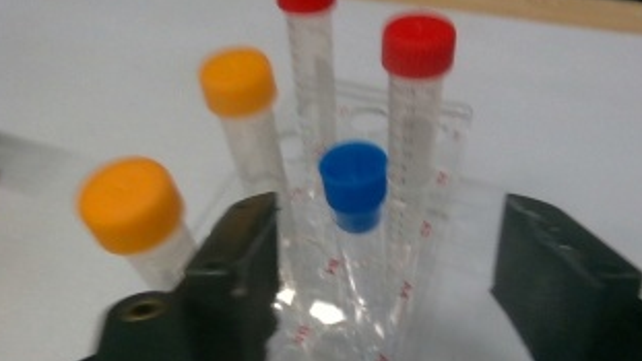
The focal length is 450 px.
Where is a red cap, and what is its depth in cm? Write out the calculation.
Position in the image: (420, 40)
Edge pixels: (382, 45), (455, 45)
Size in pixels = 455 - 382 = 73 px
True size ≈ 2.0 cm
Distance = focal length * true size / size in pixels = 450 * 2.0 / 73 = 12.3 cm
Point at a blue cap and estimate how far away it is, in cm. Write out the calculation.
Position in the image: (351, 166)
Edge pixels: (352, 143), (352, 232)
Size in pixels = 232 - 143 = 89 px
True size ≈ 2.2 cm
Distance = focal length * true size / size in pixels = 450 * 2.2 / 89 = 11.1 cm
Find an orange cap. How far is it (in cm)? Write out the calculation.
Position in the image: (131, 203)
Edge pixels: (104, 165), (157, 244)
Size in pixels = sqrt((157 - 104)^2 + (244 - 165)^2) = 95 px
True size ≈ 2.2 cm
Distance = focal length * true size / size in pixels = 450 * 2.2 / 95 = 10.4 cm
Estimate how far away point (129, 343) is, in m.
0.058
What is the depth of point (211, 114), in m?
0.303
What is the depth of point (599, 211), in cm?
23.8
